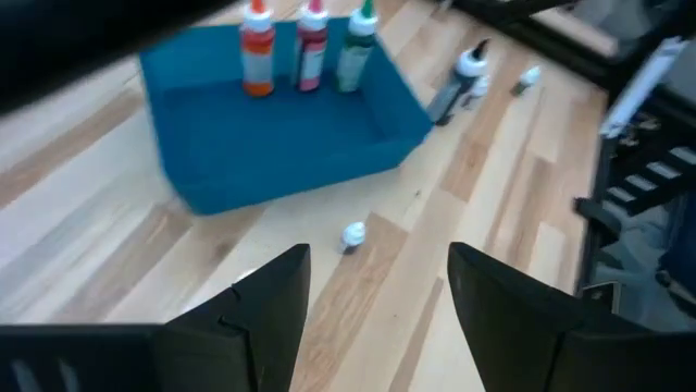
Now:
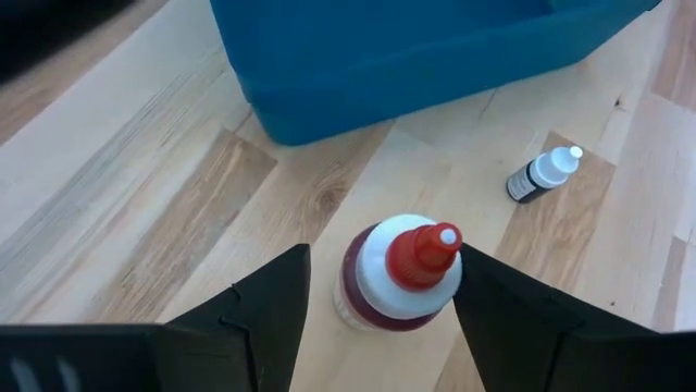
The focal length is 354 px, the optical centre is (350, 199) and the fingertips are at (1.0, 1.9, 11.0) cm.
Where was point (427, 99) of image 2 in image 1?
[293, 188]
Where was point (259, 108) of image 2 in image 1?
[182, 195]
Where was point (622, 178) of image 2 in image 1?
[413, 240]
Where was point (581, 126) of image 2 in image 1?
[391, 208]
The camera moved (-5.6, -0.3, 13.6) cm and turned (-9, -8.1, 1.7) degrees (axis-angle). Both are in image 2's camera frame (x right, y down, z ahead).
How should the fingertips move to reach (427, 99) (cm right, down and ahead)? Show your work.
In image 1: (293, 188)
Lens distortion: small
Corrected for the turn = (293, 188) rotated by (9, 8.1, -1.7) degrees = (342, 133)
Disparity in x = 342 - 427 = -85 px
Pixels from centre = 342 - 350 = -8 px
Depth = (focal length × move right - pixels from centre × move ahead) / disparity = (354 × (-5.6) - (-8) × 13.6) / (-85) = (-1982.4 - (-108.8)) / (-85) = -1873.6 / (-85) = 22.0 cm
Right of the camera = (x - centre x) × depth / focal length = (427 - 350) × 22.0 / 354 = 4.8 cm
Down from the camera = (y - centre y) × depth / focal length = (99 - 199) × 22.0 / 354 = -6.2 cm
From the fingertips = (right, down, depth) - fingertips = (4.8, -6.2, 22.0) - (1.0, 1.9, 11.0) = (3.8, -8.1, 11.0) cm
Is that point where the fingertips would close? no
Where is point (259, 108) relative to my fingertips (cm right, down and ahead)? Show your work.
In image 1: (182, 195)
Lens distortion: small
Corrected for the turn = (182, 195) rotated by (9, 8.1, -1.7) degrees = (237, 145)
Disparity in y = 145 - 108 = 37 px
Pixels from centre = 145 - 199 = -54 px
Depth = (focal length × move down - pixels from centre × move ahead) / disparity = (354 × (-0.3) - (-54) × 13.6) / 37 = (-106.2 - (-734.4)) / 37 = 628.2 / 37 = 17.0 cm
Right of the camera = (x - centre x) × depth / focal length = (259 - 350) × 17.0 / 354 = -4.4 cm
Down from the camera = (y - centre y) × depth / focal length = (108 - 199) × 17.0 / 354 = -4.4 cm
From the fingertips = (right, down, depth) - fingertips = (-4.4, -4.4, 17.0) - (1.0, 1.9, 11.0) = (-5.4, -6.3, 6.0) cm
Is that point where the fingertips would close? no
